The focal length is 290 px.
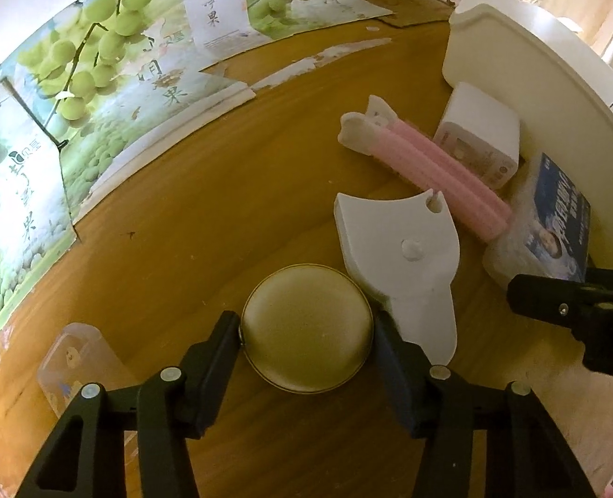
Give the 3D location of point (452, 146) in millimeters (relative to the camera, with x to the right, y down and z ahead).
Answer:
(84, -59, 143)

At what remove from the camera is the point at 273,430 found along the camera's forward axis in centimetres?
10.7

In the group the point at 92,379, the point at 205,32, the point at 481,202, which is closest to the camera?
the point at 92,379

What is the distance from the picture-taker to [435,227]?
0.397 ft

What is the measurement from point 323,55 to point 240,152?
0.400 feet

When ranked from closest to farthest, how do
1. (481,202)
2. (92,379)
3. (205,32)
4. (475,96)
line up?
(92,379)
(481,202)
(475,96)
(205,32)

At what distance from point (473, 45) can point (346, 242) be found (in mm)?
172

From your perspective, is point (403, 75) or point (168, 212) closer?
point (168, 212)

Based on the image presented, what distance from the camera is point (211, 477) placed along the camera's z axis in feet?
0.316

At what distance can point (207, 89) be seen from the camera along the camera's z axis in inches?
6.98

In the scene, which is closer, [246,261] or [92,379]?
[92,379]

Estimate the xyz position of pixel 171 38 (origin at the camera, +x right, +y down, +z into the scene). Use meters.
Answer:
(-0.112, -0.175, 0.172)

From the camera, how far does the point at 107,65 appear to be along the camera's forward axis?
0.489ft

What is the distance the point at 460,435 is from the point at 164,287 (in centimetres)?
13.5

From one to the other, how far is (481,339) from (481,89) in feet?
0.563

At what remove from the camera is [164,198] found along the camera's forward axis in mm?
146

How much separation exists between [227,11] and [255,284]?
23.7cm

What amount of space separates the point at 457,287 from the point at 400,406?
0.265ft

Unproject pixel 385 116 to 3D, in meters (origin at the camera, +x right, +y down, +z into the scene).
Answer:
(0.043, -0.070, 0.138)

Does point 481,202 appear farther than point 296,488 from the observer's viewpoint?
Yes

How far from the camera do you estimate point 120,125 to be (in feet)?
0.552

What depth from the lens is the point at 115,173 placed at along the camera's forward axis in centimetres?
15.2

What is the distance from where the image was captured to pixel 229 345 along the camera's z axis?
0.323ft
